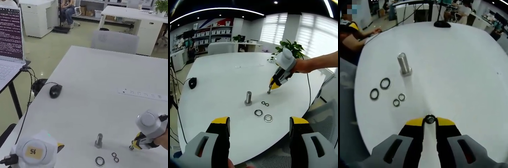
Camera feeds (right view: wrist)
Tell me if the large bolt at (x=404, y=64) is beyond 40 centimetres from the camera. True or false?

False

Find the distance between the small bolt at (x=430, y=119) and the camera.

Along the camera's viewing axis, the small bolt at (x=430, y=119) is 12.1 centimetres out.

What is the distance between the camera and point (x=380, y=66)?

In this image, the depth of point (x=380, y=66) is roughly 21.3 centimetres.

Which is nearer to the camera, would you say: point (x=431, y=27) or point (x=386, y=54)?

Looking at point (x=431, y=27) and point (x=386, y=54), what sits nearer the lens is point (x=386, y=54).

